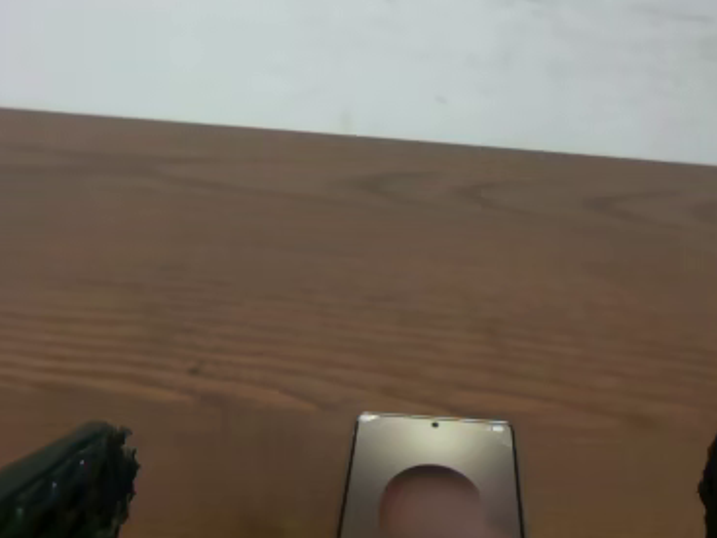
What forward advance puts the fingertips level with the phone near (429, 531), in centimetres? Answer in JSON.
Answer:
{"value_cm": 11.6}
